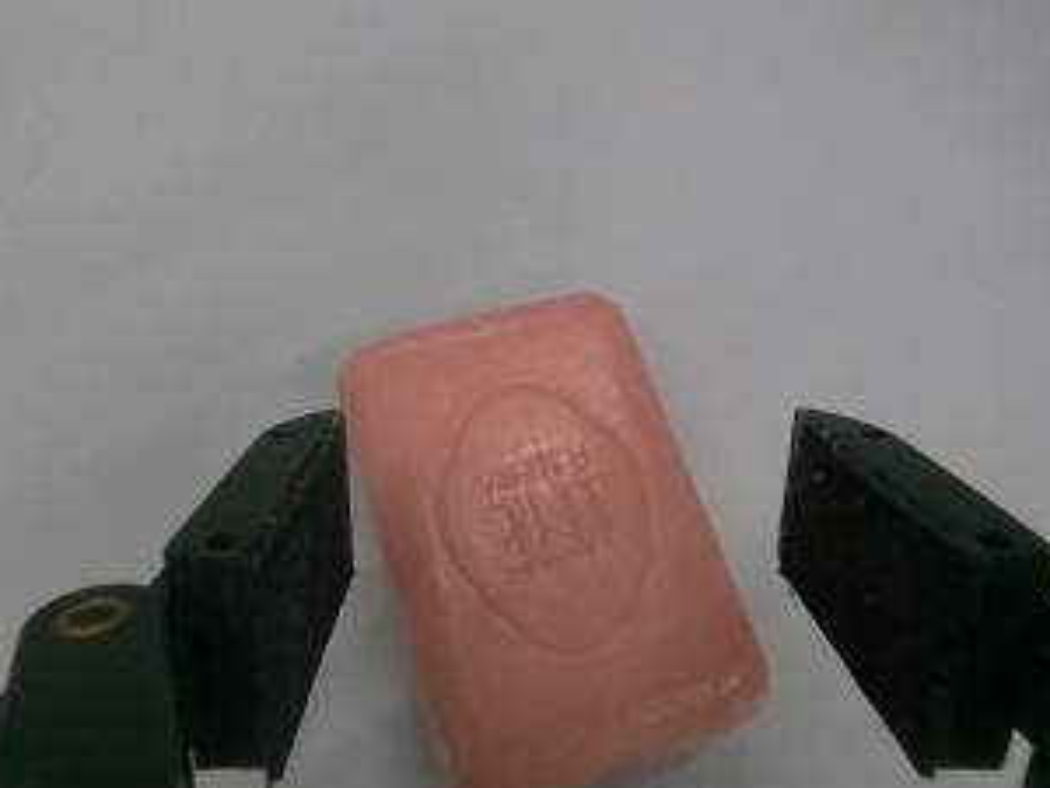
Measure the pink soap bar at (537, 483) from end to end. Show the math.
True span: about 7.6 cm
Opposite edges: (490, 318), (619, 769)
Span in the image = sqrt((619 - 490)^2 + (769 - 318)^2) = 469 px
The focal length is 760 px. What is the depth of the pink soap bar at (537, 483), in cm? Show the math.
Depth = focal length * true span / span in the image = 760 * 7.6 / 469 = 12.3 cm
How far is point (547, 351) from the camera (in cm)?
13.3
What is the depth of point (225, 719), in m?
0.070
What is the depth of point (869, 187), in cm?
17.9
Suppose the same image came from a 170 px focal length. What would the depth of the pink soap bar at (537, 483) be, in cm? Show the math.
Depth = focal length * true span / span in the image = 170 * 7.6 / 469 = 2.8 cm
